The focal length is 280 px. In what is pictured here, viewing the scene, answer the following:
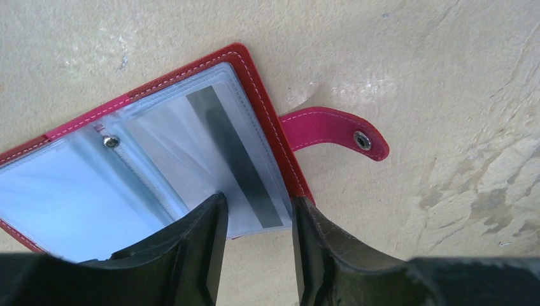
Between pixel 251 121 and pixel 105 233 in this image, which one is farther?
pixel 105 233

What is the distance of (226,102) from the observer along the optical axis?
127mm

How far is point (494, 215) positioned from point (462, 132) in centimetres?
8.6

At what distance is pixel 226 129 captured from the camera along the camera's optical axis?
13.3cm

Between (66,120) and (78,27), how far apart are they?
4.4 centimetres

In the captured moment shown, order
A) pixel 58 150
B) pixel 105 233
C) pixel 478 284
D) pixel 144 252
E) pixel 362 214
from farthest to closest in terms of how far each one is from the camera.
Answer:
1. pixel 362 214
2. pixel 105 233
3. pixel 58 150
4. pixel 144 252
5. pixel 478 284

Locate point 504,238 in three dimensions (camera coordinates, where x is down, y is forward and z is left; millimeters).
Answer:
(66, 212, -180)

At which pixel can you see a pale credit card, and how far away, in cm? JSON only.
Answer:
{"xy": [237, 159], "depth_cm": 14.2}

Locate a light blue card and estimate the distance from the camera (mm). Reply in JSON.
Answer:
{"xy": [70, 197], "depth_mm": 144}

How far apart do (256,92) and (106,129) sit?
0.240 feet

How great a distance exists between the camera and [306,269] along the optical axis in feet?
0.276

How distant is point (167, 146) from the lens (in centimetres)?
13.6

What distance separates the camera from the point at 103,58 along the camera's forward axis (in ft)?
0.383

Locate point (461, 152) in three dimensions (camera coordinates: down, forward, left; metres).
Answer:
(-0.001, 0.164, -0.113)

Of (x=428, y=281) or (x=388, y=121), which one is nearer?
(x=428, y=281)

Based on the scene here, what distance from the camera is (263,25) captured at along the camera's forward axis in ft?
0.386

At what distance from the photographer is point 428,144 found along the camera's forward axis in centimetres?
15.8

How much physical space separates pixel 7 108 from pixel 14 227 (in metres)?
0.073

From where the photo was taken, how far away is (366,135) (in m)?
0.136
